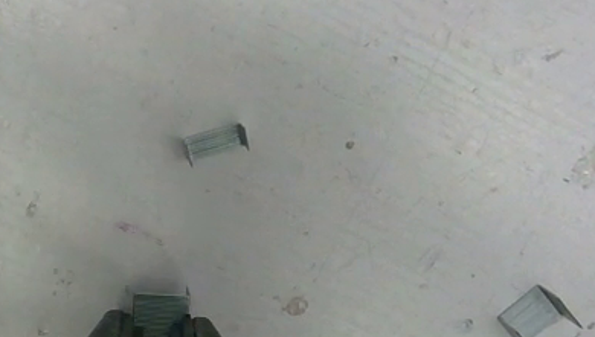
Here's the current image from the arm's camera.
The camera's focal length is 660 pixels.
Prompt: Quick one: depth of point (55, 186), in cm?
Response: About 13.5 cm.

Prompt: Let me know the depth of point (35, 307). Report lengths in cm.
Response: About 13.9 cm.

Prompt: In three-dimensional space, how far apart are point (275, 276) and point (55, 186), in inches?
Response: About 2.1 in.

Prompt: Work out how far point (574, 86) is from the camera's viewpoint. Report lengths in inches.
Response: About 6.3 in.

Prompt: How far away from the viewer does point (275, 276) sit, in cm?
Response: About 15.3 cm.

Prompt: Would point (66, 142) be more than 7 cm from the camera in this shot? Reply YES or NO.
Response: YES.

